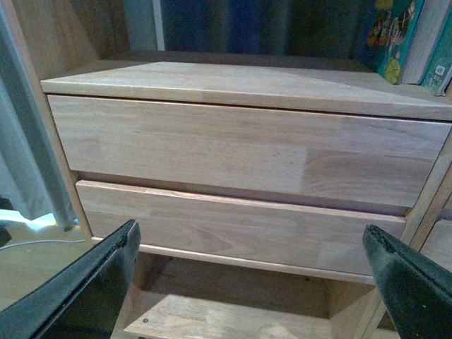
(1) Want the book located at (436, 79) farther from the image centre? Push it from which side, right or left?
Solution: Left
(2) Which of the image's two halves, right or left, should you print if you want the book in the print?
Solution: Right
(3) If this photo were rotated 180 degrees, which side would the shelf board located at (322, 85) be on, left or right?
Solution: Left
